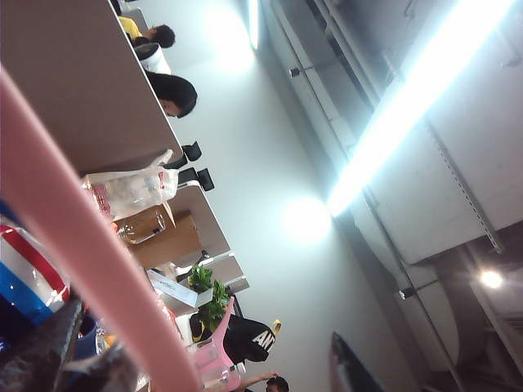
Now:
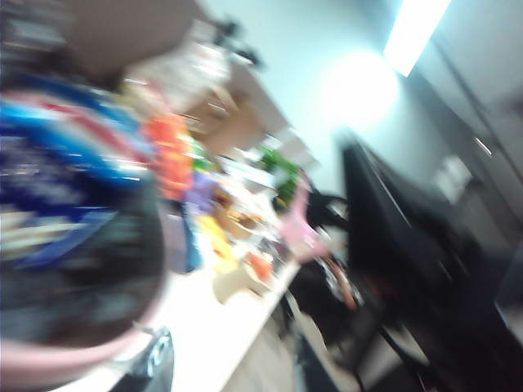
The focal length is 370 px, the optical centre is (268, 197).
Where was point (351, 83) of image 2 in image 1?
[290, 215]
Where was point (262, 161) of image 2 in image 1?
[189, 276]
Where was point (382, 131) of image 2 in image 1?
[313, 264]
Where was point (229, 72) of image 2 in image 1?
[176, 190]
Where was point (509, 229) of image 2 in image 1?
[424, 383]
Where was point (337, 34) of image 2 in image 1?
[283, 171]
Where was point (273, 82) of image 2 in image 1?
[218, 200]
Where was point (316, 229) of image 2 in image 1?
[233, 357]
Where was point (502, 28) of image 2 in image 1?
[419, 195]
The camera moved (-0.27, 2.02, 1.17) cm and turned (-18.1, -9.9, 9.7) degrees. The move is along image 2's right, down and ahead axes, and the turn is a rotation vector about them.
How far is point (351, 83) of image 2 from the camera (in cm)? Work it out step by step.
Match in image 1: (290, 215)
Lens distortion: small
Without the rotation = (290, 215) rotated by (18.1, 9.9, -9.7) degrees = (350, 85)
Disparity in y = 85 - 83 = 2 px, too small to triangulate
Depth: about 487.7 cm
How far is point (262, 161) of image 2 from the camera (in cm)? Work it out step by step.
Match in image 1: (189, 276)
Lens distortion: small
Without the rotation = (189, 276) rotated by (18.1, 9.9, -9.7) degrees = (259, 164)
Disparity in x = 259 - 262 = -3 px, too small to triangulate
Depth: about 162.6 cm
